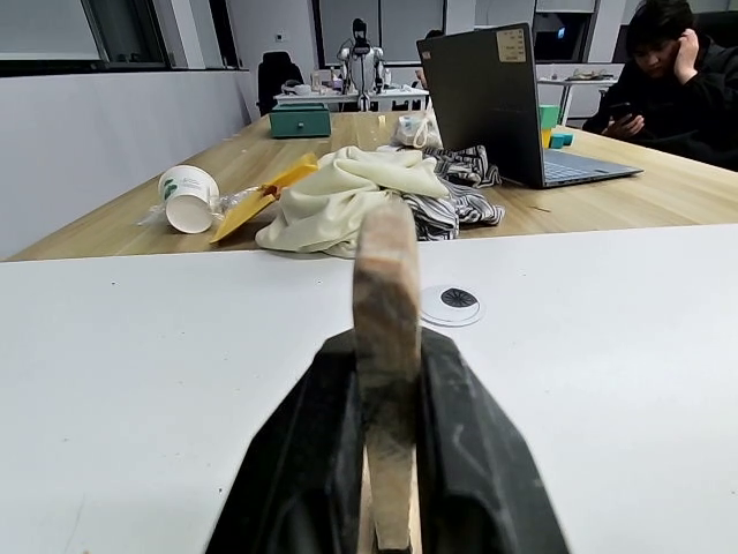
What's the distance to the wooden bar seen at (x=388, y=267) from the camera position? Approx. 6.0 centimetres.
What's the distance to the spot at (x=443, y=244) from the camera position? Approx. 30.1 centimetres.
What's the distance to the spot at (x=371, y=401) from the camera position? Approx. 7.2 centimetres.
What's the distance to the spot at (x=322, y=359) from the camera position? Approx. 7.2 centimetres.
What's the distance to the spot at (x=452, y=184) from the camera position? Approx. 49.8 centimetres.
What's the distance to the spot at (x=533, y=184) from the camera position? Approx. 51.0 centimetres.
